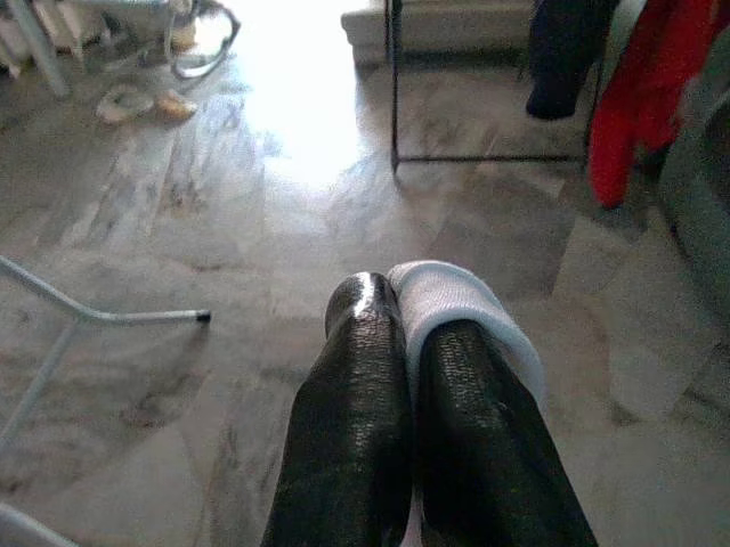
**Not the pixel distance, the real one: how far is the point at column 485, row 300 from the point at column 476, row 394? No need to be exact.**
I get 0.02 metres.

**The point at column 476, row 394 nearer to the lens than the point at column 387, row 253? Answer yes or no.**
Yes

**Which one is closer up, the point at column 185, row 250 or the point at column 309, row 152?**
Looks like the point at column 185, row 250.

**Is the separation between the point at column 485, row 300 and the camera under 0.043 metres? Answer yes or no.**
No

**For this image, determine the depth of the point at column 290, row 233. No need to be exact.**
Somewhere near 1.16 metres.

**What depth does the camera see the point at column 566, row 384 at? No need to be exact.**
It's roughly 0.85 metres from the lens.

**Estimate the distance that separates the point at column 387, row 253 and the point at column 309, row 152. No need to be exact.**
About 0.52 metres.

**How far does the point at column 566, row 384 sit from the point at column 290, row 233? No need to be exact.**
About 0.71 metres.

